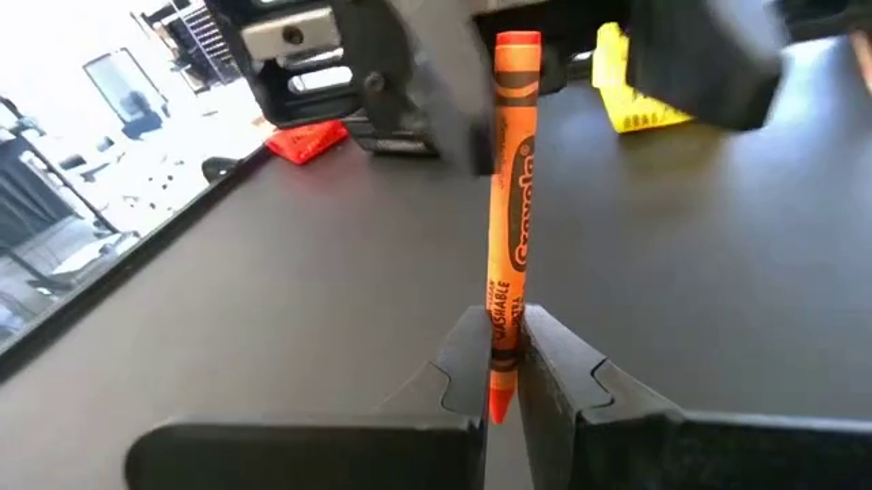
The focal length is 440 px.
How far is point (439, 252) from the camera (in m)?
0.352
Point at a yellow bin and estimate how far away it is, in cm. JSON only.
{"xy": [636, 110], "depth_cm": 36.6}
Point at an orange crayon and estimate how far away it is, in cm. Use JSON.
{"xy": [519, 45], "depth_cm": 7.6}
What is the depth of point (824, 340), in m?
0.198
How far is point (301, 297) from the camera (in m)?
0.373
